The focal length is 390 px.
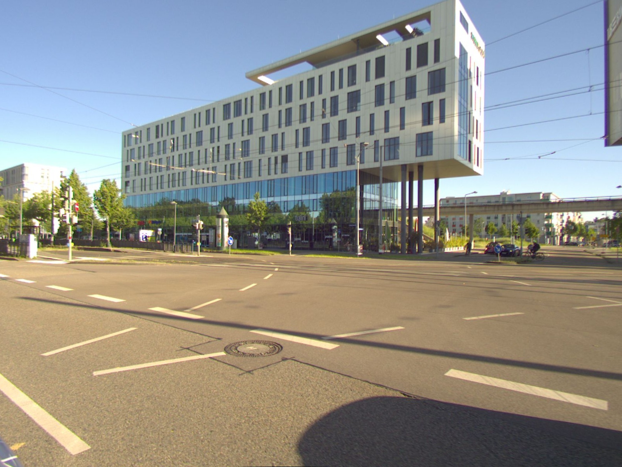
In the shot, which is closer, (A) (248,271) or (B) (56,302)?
(B) (56,302)

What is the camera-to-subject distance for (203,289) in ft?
35.0

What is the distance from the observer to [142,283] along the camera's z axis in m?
12.4

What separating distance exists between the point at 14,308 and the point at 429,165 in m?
46.7

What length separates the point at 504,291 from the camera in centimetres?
1076

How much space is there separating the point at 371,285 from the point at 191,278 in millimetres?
6239

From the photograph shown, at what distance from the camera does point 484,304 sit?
8844mm

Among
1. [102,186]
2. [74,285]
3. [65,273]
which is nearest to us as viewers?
[74,285]

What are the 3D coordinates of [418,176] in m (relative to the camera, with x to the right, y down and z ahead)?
(13.20, -6.83, 48.77)

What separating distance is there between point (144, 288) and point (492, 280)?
11594 mm

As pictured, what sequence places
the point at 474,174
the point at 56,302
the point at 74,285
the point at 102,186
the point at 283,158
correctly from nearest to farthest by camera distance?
the point at 56,302 < the point at 74,285 < the point at 102,186 < the point at 474,174 < the point at 283,158

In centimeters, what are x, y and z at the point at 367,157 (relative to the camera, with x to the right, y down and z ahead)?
(726, -951, 5075)

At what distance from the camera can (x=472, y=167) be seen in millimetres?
51145

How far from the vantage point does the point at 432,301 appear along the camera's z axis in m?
9.15

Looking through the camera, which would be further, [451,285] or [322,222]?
[322,222]

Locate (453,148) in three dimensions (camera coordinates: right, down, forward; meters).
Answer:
(15.86, -9.31, 44.68)

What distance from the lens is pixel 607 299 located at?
9.70 meters

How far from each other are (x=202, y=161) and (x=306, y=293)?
6482 cm

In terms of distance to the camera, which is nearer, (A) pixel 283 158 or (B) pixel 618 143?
(B) pixel 618 143

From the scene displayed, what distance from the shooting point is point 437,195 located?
5841cm

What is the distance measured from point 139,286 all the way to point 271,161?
5042 centimetres

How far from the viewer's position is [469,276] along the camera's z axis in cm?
1574

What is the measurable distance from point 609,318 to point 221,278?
10.6m
